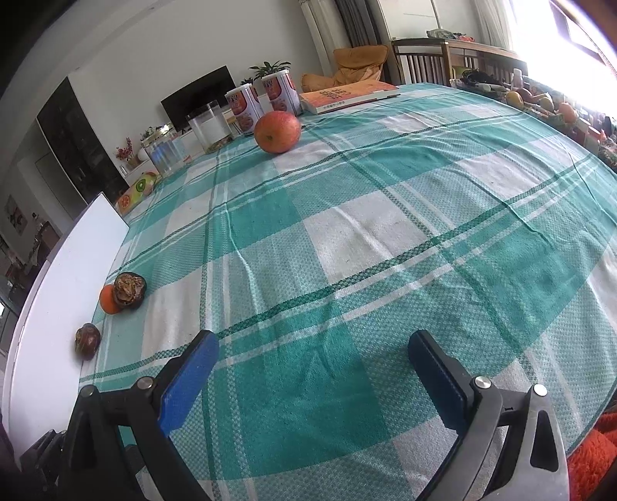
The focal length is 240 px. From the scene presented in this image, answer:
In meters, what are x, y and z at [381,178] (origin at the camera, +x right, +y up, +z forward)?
(0.067, 0.084, 0.213)

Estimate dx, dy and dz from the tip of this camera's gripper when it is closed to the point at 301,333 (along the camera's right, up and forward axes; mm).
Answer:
(-7, -3, 5)

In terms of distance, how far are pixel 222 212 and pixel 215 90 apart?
278.6 cm

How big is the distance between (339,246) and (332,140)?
0.21 m

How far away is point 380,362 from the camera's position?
0.11 meters

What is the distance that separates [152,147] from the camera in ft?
1.35

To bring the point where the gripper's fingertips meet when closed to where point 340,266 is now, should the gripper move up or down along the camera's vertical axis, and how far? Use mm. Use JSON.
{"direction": "up", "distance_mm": 35}

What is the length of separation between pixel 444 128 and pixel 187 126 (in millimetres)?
2945

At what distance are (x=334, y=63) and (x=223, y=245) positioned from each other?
2.72 m

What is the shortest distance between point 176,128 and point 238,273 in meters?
3.00

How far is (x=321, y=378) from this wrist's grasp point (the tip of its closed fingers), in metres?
0.03

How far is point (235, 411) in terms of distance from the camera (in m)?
0.11

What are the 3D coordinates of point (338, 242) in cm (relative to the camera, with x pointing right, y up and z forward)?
(1.9, 1.7, 17.4)

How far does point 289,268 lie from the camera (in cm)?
17.0

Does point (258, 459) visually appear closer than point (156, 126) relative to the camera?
Yes

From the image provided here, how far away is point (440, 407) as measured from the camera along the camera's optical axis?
69 mm

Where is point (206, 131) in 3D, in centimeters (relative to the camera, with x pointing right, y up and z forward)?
(-24.4, 30.8, 44.8)

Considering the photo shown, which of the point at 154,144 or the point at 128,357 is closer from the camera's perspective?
the point at 128,357

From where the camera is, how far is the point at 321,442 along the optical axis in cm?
9.2

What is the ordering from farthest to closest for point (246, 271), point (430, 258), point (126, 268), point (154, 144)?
point (154, 144)
point (126, 268)
point (246, 271)
point (430, 258)

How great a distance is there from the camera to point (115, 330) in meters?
0.19

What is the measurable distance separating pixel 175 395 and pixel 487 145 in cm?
36.2

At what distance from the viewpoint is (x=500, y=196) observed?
0.504 feet

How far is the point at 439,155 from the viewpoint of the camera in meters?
0.22

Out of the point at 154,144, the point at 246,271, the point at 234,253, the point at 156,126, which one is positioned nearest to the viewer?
the point at 246,271

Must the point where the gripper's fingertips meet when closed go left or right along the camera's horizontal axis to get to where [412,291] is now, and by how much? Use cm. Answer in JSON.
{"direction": "right", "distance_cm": 5.8}

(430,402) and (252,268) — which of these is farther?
(252,268)
